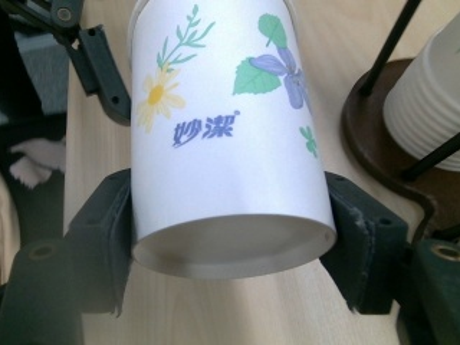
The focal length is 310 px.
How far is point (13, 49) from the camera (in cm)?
39.3
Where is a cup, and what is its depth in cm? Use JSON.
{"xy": [235, 216], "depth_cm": 6.5}
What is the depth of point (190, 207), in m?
0.066
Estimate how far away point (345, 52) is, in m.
0.243
